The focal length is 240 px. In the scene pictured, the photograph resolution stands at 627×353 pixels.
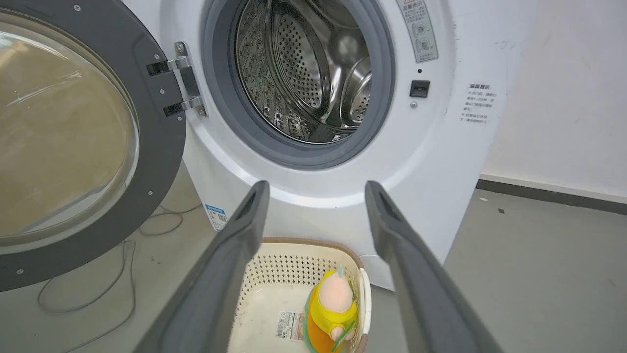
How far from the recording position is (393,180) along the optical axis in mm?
394

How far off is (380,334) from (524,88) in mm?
746

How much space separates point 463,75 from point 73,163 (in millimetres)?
556

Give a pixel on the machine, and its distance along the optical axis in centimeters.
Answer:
(431,147), 33.4 centimeters

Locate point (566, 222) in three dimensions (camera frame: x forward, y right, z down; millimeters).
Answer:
(701, 784, 147)

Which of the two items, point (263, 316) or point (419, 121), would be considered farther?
point (263, 316)

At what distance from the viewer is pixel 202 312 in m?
0.058

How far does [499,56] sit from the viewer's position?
248 millimetres

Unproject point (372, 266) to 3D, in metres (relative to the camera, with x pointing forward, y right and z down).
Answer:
(0.523, 0.133, 0.200)

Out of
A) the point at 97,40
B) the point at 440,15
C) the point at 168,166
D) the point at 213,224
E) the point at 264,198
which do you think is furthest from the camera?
the point at 213,224

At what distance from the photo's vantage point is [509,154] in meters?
0.748

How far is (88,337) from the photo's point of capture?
1.739 ft

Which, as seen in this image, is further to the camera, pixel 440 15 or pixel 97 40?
pixel 97 40

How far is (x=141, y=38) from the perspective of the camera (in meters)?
0.371

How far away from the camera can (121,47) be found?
0.354m

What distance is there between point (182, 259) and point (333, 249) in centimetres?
47.9

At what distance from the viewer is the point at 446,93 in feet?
0.976

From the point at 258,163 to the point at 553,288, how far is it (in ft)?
2.503
